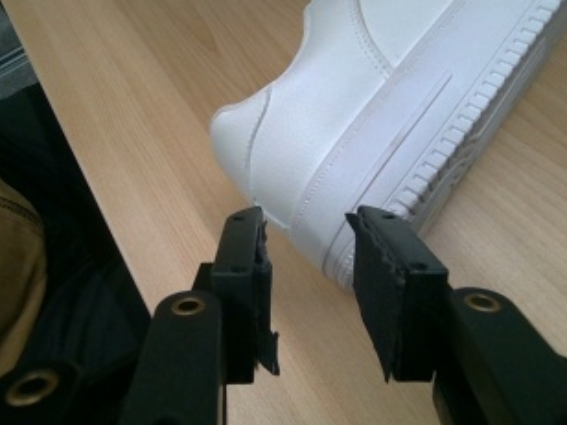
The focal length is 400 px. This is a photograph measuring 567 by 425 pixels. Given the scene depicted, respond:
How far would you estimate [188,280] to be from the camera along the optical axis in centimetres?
21.6

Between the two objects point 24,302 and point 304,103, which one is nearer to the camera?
point 304,103

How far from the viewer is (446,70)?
14.3cm

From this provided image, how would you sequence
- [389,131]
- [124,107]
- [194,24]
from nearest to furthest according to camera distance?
[389,131]
[124,107]
[194,24]

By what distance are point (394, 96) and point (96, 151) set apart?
0.661 ft

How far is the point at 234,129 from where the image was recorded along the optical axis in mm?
172

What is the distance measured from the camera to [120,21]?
313mm

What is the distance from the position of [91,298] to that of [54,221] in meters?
0.089

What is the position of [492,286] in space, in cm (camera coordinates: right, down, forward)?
(10.0, 3.5, 19.4)

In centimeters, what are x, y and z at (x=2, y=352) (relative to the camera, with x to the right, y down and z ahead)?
(-19.2, 9.6, 26.8)

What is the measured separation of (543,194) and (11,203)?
1.174 feet

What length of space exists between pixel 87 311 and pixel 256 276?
0.895ft

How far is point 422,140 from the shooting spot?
0.450ft

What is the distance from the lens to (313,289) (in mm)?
205

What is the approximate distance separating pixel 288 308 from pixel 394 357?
12.9 cm

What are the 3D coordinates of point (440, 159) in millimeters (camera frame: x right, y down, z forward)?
(52, -18, 134)

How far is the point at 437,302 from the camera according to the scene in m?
0.073

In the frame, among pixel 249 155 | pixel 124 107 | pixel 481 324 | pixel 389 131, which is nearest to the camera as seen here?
pixel 481 324

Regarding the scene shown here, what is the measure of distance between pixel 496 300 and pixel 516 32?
0.118 metres

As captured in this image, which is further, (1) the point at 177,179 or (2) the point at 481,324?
(1) the point at 177,179

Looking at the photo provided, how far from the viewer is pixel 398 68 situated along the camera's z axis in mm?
149

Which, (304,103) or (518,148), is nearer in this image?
(304,103)

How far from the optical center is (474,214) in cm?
20.9
